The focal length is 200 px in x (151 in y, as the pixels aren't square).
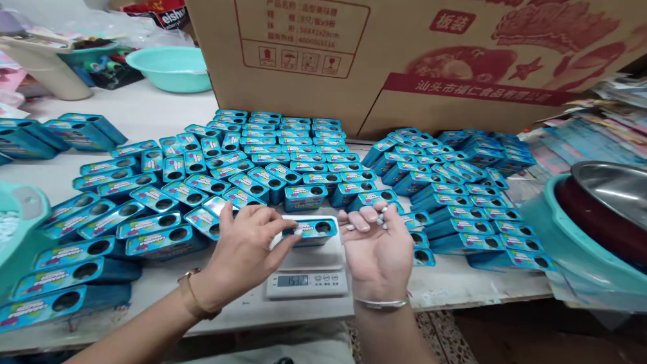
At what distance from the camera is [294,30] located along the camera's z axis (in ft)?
1.136

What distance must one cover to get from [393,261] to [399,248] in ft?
0.060

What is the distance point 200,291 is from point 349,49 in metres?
0.560

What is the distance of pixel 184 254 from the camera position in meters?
0.356

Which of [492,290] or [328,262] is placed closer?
[328,262]

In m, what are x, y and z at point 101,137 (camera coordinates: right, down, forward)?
(-0.535, -0.142, 0.443)

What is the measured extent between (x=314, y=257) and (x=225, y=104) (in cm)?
54.5

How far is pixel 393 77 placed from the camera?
0.448 metres

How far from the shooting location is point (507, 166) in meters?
0.634

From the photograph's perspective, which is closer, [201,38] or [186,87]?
[201,38]

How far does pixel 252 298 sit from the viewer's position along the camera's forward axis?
1.139 ft

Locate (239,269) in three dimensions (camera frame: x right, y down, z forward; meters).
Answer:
(-0.087, 0.118, 0.213)

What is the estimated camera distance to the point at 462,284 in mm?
434

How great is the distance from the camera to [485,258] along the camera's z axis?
430mm

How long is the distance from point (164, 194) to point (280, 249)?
0.831 ft

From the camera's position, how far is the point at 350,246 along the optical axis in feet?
0.877

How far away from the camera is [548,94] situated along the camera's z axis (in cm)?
53.9

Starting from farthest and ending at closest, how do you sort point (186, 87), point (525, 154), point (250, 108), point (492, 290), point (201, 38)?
point (186, 87)
point (525, 154)
point (250, 108)
point (492, 290)
point (201, 38)

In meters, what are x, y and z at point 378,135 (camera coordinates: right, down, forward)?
(0.178, -0.203, 0.650)

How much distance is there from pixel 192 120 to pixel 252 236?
0.788 meters

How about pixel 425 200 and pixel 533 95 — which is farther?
pixel 533 95

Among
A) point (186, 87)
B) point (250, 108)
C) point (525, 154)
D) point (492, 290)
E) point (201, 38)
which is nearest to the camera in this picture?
point (201, 38)

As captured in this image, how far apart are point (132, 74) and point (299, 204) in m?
0.888
